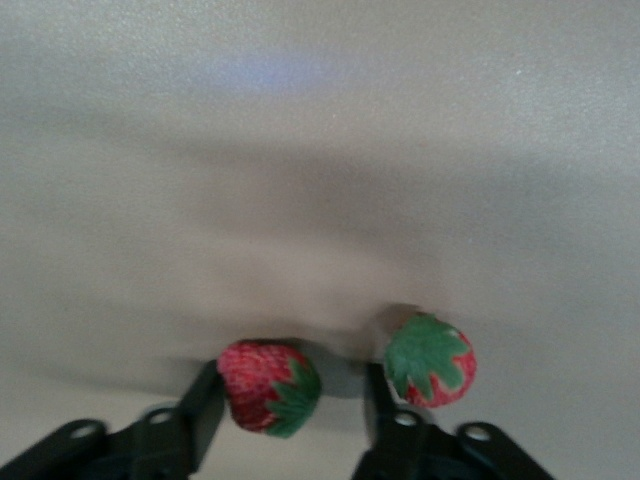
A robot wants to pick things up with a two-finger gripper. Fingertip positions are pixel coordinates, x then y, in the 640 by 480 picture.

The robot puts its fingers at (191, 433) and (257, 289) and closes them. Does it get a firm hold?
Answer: No

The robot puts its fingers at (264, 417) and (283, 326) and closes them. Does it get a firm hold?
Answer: Yes

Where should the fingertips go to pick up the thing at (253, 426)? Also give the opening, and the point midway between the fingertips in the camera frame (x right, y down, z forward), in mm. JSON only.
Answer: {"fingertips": [[270, 440], [309, 302]], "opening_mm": 66, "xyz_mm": [-13, 52, 148]}

